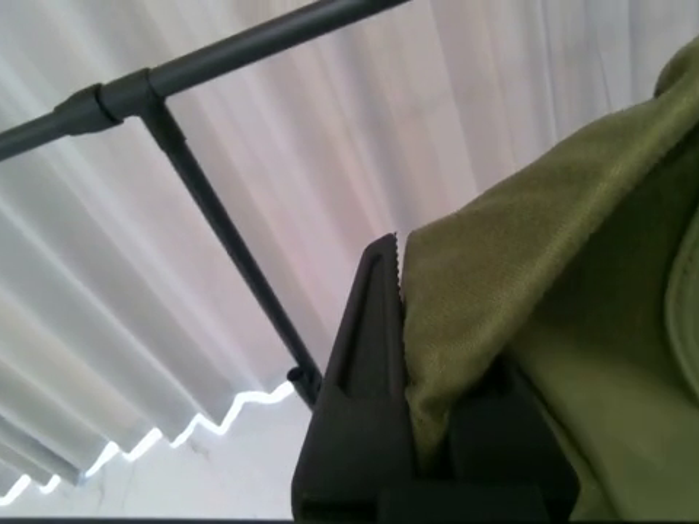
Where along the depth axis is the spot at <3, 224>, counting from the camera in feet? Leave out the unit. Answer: 3.6
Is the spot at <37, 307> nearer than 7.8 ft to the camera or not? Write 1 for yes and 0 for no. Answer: 1
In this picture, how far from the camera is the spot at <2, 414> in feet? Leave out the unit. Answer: 4.7
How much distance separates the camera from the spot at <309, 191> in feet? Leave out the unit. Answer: 3.8
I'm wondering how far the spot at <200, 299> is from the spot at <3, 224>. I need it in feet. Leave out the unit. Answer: 1.6
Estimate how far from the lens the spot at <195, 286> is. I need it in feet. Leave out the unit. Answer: 4.2
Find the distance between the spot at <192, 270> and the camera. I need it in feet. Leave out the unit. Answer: 4.1
